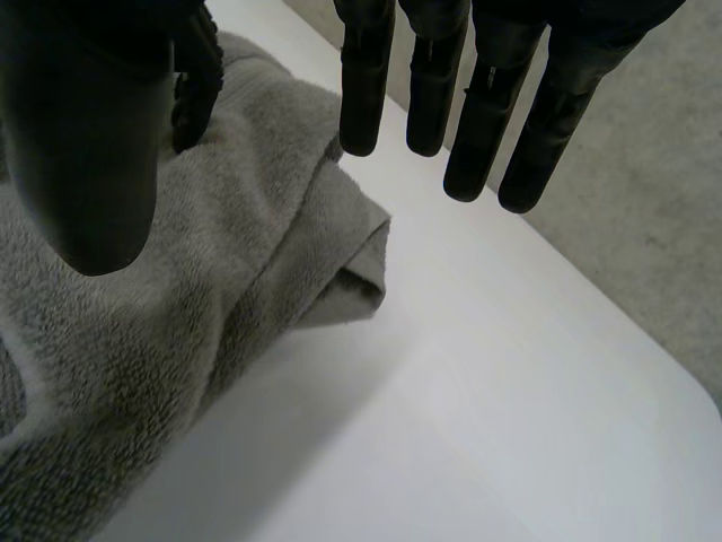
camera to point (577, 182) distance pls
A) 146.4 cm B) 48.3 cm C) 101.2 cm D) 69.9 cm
D)
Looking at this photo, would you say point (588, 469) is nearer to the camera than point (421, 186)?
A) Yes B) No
A)
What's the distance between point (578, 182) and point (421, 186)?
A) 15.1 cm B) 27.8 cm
B)
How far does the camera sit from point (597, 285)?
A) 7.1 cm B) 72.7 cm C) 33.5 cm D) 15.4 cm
B)
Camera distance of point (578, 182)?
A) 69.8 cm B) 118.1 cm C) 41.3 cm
A)
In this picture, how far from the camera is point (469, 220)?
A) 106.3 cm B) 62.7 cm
B)
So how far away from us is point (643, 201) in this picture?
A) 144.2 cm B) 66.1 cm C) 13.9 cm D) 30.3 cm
B)
